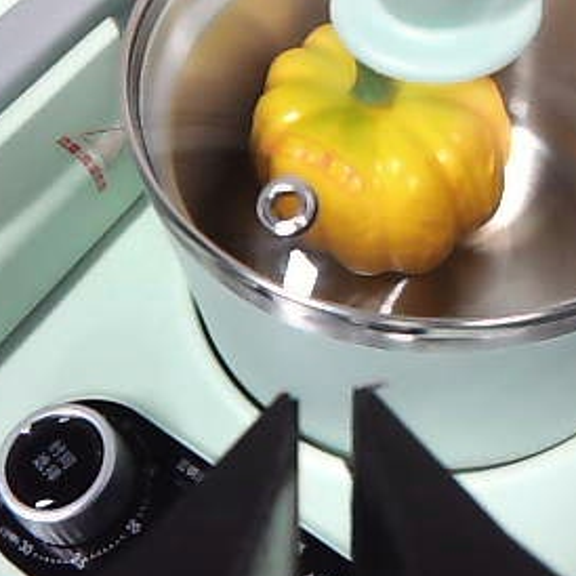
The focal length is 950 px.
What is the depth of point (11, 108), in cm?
30.0
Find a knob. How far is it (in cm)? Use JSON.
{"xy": [64, 471], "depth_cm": 25.3}
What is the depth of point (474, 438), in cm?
24.6
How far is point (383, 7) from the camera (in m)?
0.22
